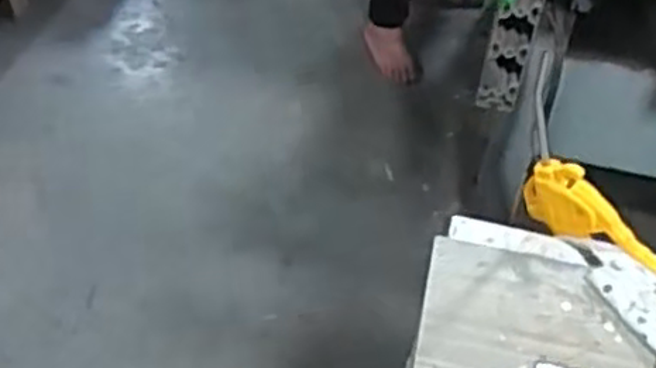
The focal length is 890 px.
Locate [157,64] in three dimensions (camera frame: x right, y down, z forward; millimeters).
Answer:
(-483, -338, 2487)

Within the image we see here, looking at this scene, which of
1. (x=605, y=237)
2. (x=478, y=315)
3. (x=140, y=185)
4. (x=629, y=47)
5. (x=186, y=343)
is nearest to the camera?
(x=478, y=315)

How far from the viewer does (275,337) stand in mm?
1672

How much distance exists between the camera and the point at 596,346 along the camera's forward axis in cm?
57.2

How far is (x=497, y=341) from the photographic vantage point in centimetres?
56.2

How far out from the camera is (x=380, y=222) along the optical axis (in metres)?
2.095

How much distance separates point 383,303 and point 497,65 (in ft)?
2.121

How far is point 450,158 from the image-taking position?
2183mm

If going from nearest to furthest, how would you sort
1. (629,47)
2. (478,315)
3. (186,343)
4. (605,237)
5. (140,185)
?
(478,315) < (605,237) < (629,47) < (186,343) < (140,185)

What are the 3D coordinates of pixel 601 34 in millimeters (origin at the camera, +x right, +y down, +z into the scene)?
(454, -248, 1524)

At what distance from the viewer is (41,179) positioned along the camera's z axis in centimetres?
198.6

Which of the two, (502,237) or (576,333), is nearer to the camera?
(576,333)

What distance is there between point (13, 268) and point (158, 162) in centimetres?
41.1

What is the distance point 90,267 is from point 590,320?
1.395m

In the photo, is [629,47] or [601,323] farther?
[629,47]

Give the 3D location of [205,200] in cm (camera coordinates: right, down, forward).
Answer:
(-27.0, 3.7, 193.1)

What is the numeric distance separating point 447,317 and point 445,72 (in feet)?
6.129

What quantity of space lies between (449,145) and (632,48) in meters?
0.743

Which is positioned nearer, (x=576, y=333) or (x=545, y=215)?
(x=576, y=333)

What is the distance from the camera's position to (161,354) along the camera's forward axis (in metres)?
1.656

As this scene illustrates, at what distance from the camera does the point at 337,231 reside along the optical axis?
82.10 inches

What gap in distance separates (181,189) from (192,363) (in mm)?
454

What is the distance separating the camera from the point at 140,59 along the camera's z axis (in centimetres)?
253.6
